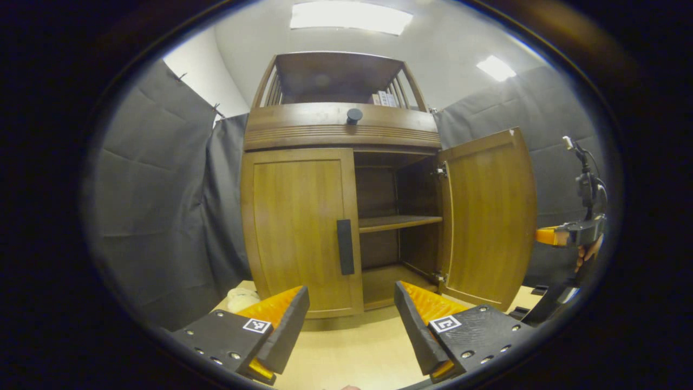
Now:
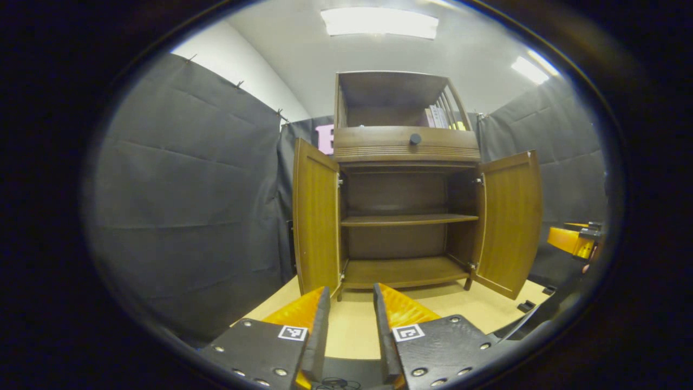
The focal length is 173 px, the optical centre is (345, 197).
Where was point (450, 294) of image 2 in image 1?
hidden
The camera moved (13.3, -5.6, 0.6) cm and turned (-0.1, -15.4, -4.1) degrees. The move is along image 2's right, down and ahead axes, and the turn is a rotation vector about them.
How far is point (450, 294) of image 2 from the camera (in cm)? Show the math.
Same point in image 1: hidden, so can't triangulate
Estimated depth ≈ 50.0 cm
